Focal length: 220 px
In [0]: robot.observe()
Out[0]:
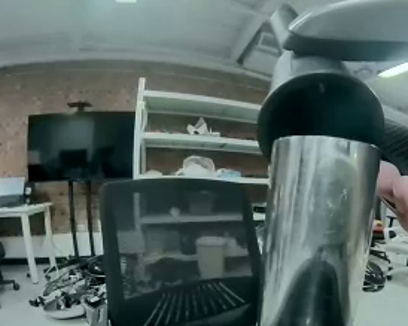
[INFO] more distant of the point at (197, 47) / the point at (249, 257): The point at (197, 47)
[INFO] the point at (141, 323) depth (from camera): 56.5 centimeters
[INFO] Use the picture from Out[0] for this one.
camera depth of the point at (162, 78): 333.3 centimeters
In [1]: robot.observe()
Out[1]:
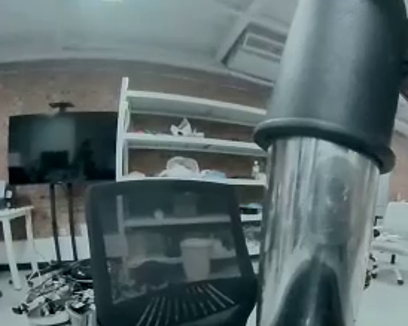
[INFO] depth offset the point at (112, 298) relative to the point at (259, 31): -217.0 centimeters
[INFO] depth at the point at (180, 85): 338.3 centimeters
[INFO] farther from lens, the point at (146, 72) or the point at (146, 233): The point at (146, 72)
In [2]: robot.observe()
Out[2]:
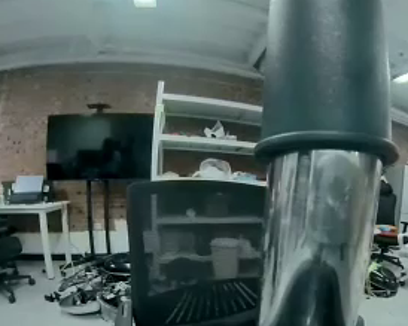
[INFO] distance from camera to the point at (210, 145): 280.2 centimeters
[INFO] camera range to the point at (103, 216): 294.8 centimeters
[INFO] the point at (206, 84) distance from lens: 341.1 centimeters
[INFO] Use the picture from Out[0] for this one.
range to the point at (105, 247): 63.2 centimeters
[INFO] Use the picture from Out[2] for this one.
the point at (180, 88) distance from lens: 336.7 centimeters
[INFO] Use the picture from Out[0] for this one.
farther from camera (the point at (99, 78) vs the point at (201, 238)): The point at (99, 78)
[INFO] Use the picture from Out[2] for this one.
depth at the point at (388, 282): 144.5 centimeters
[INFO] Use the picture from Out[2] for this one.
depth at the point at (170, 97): 263.8 centimeters
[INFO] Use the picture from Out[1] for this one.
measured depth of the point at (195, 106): 285.8 centimeters
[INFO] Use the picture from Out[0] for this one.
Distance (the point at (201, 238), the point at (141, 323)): 31.4 centimeters
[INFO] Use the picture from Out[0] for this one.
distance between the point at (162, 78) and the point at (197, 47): 74.7 centimeters
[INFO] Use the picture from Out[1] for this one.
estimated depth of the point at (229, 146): 283.9 centimeters
